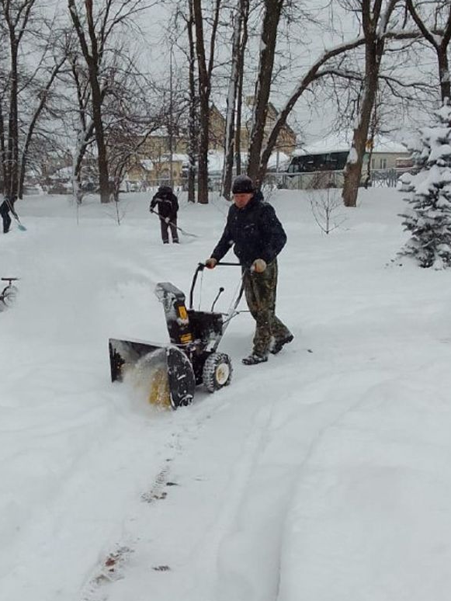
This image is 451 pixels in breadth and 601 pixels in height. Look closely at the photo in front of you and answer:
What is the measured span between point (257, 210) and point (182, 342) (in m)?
1.69

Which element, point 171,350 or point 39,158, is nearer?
point 171,350

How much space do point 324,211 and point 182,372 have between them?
51.1 ft

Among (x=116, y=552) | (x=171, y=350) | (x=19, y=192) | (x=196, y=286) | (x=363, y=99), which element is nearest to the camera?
(x=116, y=552)

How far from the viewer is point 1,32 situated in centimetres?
2627

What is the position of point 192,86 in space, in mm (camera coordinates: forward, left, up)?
(26916, 1425, 9225)

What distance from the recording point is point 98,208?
27.3 metres

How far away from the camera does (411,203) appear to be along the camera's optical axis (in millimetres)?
10047

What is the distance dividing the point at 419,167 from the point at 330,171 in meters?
19.9

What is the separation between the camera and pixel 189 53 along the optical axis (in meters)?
27.3

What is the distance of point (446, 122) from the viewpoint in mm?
10413

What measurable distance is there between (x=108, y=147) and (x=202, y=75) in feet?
37.1

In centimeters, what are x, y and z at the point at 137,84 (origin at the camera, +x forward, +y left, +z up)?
(2898, 415, 1009)

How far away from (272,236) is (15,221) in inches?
750

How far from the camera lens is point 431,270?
949 cm

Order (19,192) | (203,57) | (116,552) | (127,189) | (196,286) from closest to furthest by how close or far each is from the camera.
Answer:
(116,552) → (196,286) → (203,57) → (19,192) → (127,189)

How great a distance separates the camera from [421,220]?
31.9ft

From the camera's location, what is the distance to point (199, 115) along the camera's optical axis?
996 inches

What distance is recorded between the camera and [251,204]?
6.13 meters

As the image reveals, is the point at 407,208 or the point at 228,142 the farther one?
the point at 228,142

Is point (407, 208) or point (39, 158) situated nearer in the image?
point (407, 208)

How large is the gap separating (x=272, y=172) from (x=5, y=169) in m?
14.1

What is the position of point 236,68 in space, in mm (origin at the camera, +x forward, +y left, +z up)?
(26218, -435, 9688)
